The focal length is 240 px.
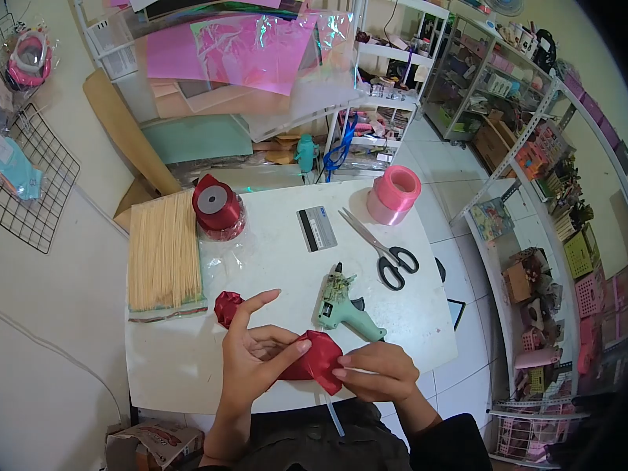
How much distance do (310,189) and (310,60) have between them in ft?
1.77

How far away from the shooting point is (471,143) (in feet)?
5.19

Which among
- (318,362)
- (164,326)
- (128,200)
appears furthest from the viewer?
(128,200)

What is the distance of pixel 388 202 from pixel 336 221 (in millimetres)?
103

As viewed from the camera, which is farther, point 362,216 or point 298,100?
point 298,100

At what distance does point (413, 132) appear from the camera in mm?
1616

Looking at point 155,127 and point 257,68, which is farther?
point 155,127

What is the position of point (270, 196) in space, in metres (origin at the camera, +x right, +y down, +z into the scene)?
(-0.083, -0.075, 0.454)

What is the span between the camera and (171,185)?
0.99 meters

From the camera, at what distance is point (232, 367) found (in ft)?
0.63

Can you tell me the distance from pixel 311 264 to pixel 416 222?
0.23 metres

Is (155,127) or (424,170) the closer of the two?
(155,127)

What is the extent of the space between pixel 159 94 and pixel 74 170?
43.7cm

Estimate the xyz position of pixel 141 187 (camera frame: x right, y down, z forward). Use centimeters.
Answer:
(-83.7, -23.4, 94.6)

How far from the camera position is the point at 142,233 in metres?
0.36

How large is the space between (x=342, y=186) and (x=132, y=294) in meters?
0.45

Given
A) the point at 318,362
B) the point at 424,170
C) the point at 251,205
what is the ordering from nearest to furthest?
the point at 318,362 < the point at 251,205 < the point at 424,170

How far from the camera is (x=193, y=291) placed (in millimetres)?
346

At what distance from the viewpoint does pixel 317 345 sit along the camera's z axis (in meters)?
0.22

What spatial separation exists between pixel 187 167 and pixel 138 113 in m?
0.50

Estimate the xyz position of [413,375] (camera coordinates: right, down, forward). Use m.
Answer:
(0.100, 0.133, 0.192)

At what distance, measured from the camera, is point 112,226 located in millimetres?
756

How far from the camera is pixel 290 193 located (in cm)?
45.9
